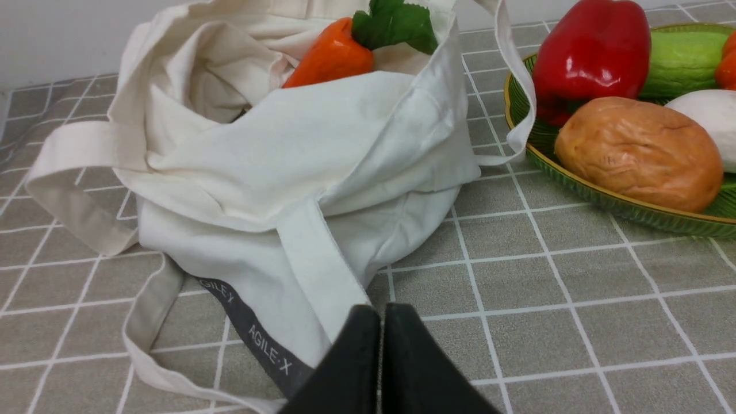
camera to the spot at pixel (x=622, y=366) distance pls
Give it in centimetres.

The camera's distance to the spot at pixel (x=622, y=366) comes out to 26.3 centimeters.

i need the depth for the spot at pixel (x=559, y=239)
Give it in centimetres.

From the viewpoint of this photo, the spot at pixel (x=559, y=239) is 32.8 centimeters away.

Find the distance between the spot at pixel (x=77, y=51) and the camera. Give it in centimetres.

The camera is separated from the spot at pixel (x=77, y=51) by 54.5 centimeters.

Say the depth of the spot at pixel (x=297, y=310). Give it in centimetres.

The distance between the lens and the spot at pixel (x=297, y=310) is 26.2 centimeters.

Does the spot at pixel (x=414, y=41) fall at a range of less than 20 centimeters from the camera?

No.

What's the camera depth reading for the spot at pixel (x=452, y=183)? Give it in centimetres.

Relative to the camera, the spot at pixel (x=452, y=183) sits at a depth of 31.6 centimeters.

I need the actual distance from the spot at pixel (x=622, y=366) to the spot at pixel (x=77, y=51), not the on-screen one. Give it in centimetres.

The Euclidean distance from the spot at pixel (x=622, y=366) to the spot at pixel (x=77, y=51) measures 57.2 centimeters.

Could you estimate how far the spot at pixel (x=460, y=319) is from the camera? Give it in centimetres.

Measured from the camera, the spot at pixel (x=460, y=319) is 28.8 centimeters away.

